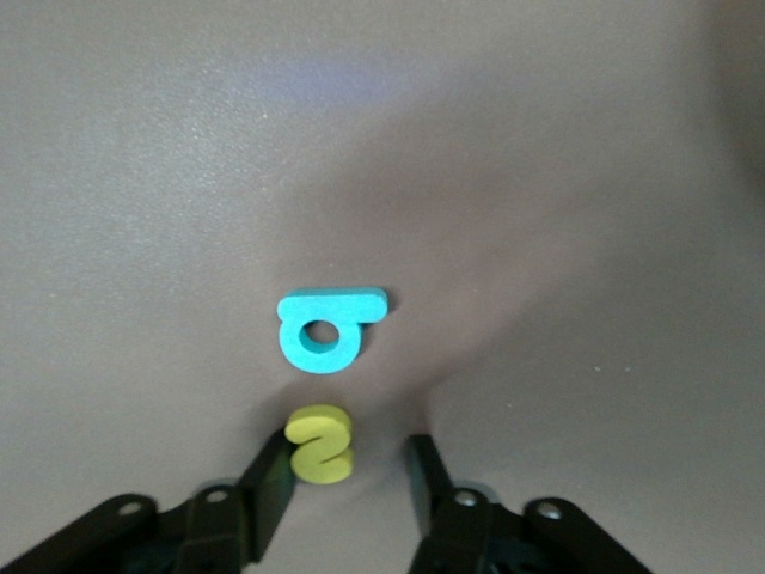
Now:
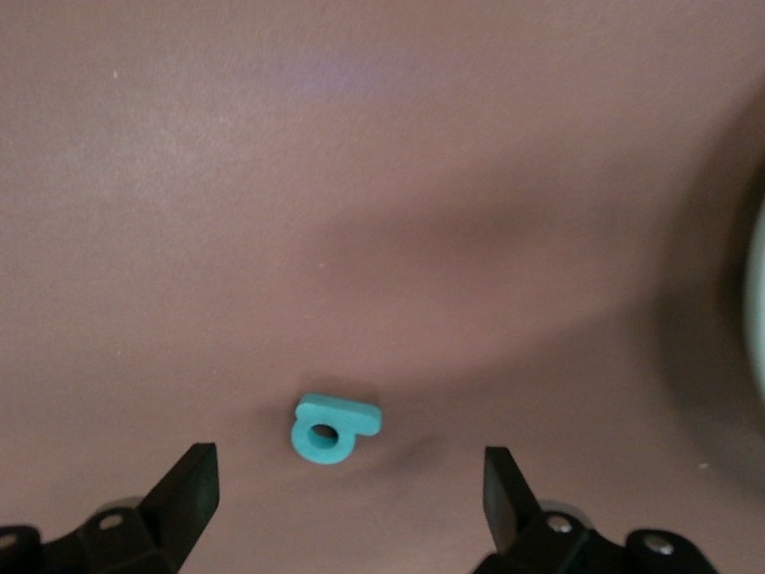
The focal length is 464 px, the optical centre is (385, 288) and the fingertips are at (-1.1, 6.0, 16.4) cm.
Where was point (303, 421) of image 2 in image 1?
[290, 321]
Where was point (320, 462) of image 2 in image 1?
[322, 371]
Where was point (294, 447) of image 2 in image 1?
[287, 358]
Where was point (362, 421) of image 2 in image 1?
[364, 304]
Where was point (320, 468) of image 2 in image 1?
[322, 378]
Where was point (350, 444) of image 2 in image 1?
[355, 339]
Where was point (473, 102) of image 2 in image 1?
out of view
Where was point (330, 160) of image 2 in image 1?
out of view
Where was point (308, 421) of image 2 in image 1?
[297, 320]
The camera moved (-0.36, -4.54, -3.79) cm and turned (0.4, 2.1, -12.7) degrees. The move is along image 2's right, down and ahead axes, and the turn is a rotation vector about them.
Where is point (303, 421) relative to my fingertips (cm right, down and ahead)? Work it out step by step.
In image 1: (290, 321)
Lens distortion: small
Corrected for the turn = (290, 321) rotated by (-0.4, -2.1, 12.7) degrees = (267, 301)
Disparity in y = 301 - 421 = -120 px
Pixels from centre = 301 - 288 = 13 px
Depth = (focal length * move down - pixels from centre * move ahead) / disparity = (464 * (-4.54) - 13 * (-3.79)) / (-120) = (-2106.56 - (-49.27)) / (-120) = -2057.29 / (-120) = 17.1 cm
Right of the camera = (x - centre x) * depth / focal length = (303 - 385) * 17.1 / 464 = -3.0 cm
Down from the camera = (y - centre y) * depth / focal length = (421 - 288) * 17.1 / 464 = 4.9 cm
Offset = (right, down, depth) - fingertips = (-3.0, 4.9, 17.1) - (-1.1, 6.0, 16.4) = (-1.9, -1.1, 0.7) cm
Would closing now pinch that exact spot? maybe
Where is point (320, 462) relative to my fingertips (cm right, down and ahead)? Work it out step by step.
In image 1: (322, 371)
Lens distortion: small
Corrected for the turn = (322, 371) rotated by (-0.4, -2.1, 12.7) degrees = (287, 357)
Disparity in y = 357 - 462 = -105 px
Pixels from centre = 357 - 288 = 69 px
Depth = (focal length * move down - pixels from centre * move ahead) / disparity = (464 * (-4.54) - 69 * (-3.79)) / (-105) = (-2106.56 - (-261.51)) / (-105) = -1845.05 / (-105) = 17.6 cm
Right of the camera = (x - centre x) * depth / focal length = (320 - 385) * 17.6 / 464 = -2.5 cm
Down from the camera = (y - centre y) * depth / focal length = (462 - 288) * 17.6 / 464 = 6.6 cm
Offset = (right, down, depth) - fingertips = (-2.5, 6.6, 17.6) - (-1.1, 6.0, 16.4) = (-1.4, 0.6, 1.2) cm
Would closing now pinch that exact spot? maybe
